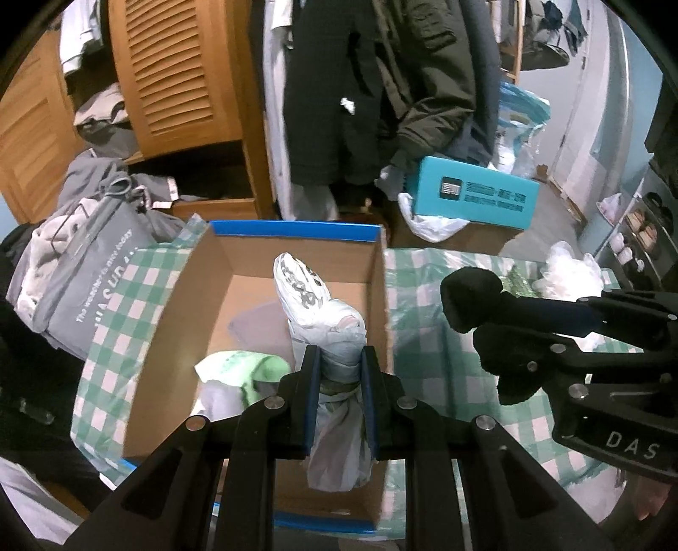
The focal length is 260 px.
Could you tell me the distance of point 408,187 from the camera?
57.4 centimetres

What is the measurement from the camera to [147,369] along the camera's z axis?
0.631ft

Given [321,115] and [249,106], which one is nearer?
[321,115]

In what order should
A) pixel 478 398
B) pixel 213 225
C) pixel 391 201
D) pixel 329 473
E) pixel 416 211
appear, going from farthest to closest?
pixel 391 201 > pixel 416 211 > pixel 213 225 > pixel 478 398 > pixel 329 473

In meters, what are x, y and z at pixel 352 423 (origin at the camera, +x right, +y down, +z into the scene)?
(0.007, 0.067, 0.114)

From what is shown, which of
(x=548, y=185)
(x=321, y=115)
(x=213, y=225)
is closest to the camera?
(x=213, y=225)

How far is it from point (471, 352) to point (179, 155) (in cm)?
109.3

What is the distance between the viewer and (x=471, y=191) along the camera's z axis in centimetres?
50.7

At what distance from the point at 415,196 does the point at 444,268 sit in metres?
0.235

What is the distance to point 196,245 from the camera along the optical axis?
11.10 inches

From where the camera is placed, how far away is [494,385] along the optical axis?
27.9cm

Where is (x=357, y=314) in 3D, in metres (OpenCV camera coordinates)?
(0.011, 0.015, 0.139)

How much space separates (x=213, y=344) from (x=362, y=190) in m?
0.745

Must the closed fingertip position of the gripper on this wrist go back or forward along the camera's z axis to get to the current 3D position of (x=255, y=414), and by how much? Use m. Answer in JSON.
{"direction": "back", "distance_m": 0.059}

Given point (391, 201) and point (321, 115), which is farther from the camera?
point (391, 201)

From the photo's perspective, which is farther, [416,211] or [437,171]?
[416,211]

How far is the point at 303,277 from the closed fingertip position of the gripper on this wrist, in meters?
0.046

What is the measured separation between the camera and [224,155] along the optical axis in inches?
35.24

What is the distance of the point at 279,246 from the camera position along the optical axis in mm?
334

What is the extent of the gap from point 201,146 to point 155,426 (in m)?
0.699

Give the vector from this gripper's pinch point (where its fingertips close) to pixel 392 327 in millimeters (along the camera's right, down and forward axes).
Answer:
(73, 21, 211)

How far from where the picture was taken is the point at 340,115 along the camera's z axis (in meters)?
0.482

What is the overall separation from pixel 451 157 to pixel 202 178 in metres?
0.917

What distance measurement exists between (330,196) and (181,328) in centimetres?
69.2

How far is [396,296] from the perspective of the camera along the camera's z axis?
1.207ft

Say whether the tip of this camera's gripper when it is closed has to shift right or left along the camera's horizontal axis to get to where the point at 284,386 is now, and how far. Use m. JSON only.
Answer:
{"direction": "left", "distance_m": 0.020}

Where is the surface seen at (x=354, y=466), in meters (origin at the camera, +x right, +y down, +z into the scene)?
(0.008, 0.089, 0.105)
